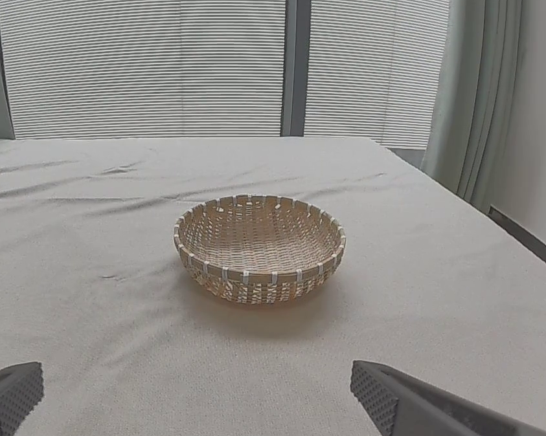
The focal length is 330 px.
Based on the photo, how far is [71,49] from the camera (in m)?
1.23

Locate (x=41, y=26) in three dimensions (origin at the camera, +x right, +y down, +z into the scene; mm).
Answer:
(-1023, -886, 1149)

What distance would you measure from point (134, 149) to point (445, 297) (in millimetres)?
1098

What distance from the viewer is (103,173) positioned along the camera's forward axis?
0.92m

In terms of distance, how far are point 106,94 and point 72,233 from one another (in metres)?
1.02

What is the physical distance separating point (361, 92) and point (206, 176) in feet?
3.09

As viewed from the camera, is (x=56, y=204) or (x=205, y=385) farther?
(x=56, y=204)

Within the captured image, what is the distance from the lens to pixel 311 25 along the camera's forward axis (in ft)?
4.38

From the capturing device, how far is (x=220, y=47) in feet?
4.57

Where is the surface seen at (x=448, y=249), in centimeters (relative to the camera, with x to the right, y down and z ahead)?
(37.2, 6.7, 69.3)

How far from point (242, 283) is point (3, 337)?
351 millimetres

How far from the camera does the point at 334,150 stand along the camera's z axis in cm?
132.2

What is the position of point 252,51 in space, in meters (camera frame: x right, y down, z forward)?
(-0.072, -0.755, 1.430)

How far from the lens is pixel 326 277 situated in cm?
49.2

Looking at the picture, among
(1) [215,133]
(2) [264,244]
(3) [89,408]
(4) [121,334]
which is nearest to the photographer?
(3) [89,408]

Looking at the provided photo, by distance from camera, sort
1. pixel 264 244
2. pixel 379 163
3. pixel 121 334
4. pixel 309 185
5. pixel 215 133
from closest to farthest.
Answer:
pixel 121 334, pixel 264 244, pixel 309 185, pixel 379 163, pixel 215 133

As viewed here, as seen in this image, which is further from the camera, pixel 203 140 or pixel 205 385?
pixel 203 140

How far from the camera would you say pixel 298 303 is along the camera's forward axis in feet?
1.66

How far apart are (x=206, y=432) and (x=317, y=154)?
1.07 m

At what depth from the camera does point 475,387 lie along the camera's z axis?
0.39m

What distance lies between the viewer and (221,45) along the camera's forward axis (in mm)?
1389

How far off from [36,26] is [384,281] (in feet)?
5.53

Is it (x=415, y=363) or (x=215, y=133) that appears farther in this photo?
(x=215, y=133)
